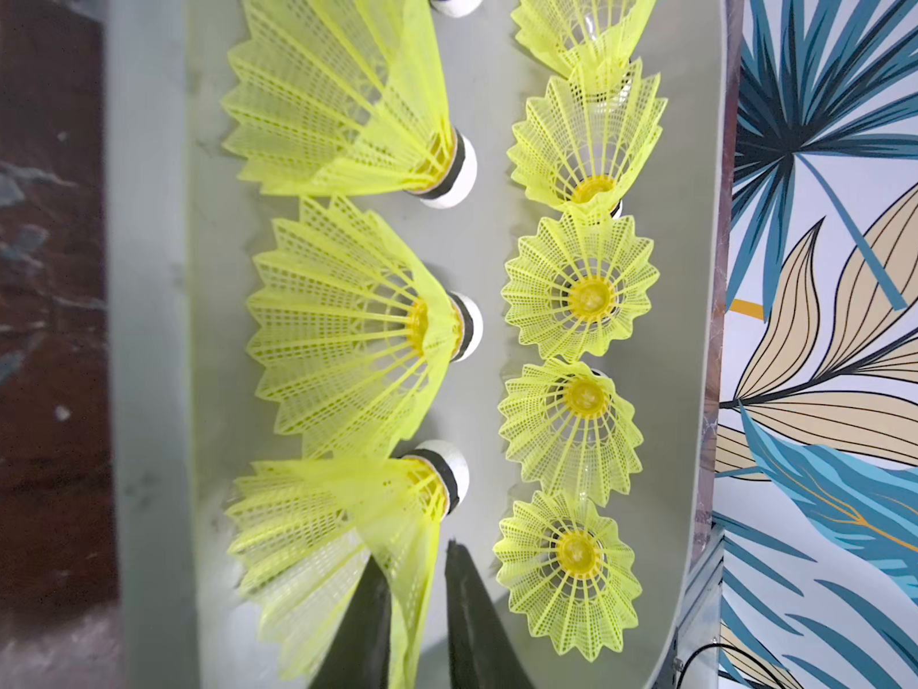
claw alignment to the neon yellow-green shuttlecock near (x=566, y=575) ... right by 8 cm and down by 12 cm
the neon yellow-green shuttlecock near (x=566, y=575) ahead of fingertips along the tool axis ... 8 cm
